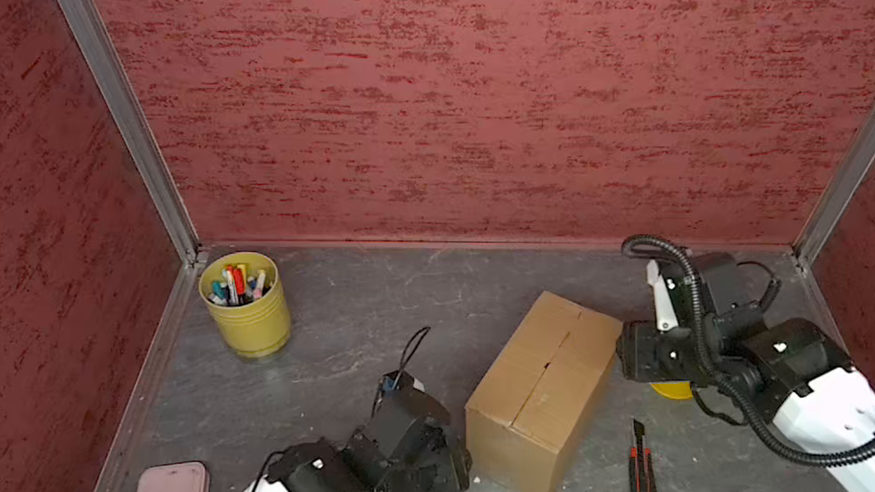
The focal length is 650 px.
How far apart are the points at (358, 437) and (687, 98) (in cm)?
75.2
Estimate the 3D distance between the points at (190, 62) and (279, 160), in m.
0.201
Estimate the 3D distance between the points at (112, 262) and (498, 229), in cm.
66.1
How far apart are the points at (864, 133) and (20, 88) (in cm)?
122.4
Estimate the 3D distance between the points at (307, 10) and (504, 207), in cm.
47.3
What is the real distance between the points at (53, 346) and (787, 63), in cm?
112.7
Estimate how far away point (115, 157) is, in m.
1.026
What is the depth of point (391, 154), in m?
1.098
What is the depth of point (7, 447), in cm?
78.5
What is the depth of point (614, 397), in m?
1.029
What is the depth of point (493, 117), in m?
1.042
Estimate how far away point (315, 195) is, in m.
1.171
